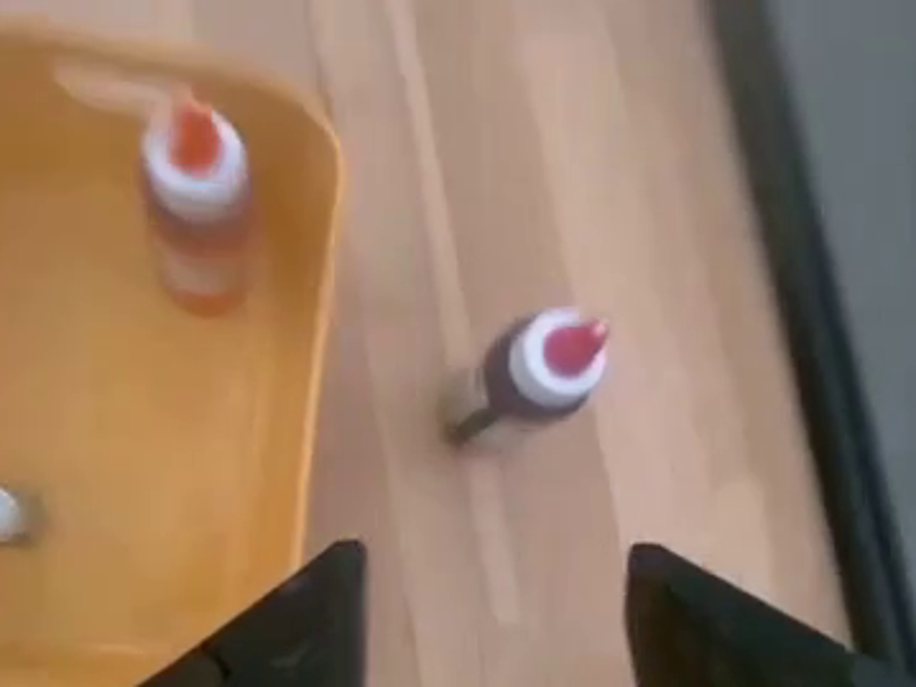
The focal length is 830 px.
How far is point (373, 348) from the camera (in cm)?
34.0
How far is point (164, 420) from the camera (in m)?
0.314
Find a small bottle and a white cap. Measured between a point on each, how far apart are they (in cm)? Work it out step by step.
Small bottle: pixel (537, 374), depth ~ 25.3 cm
White cap: pixel (197, 192), depth ~ 23.7 cm
Offset in the image plane ~ 11.1 cm
Depth offset = 25.3 - 23.7 = 1.6 cm
Distance = sqrt(offset in the image plane**2 + depth offset**2) = sqrt(11.1**2 + 1.6**2) = 11.2 cm
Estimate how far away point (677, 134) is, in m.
0.385
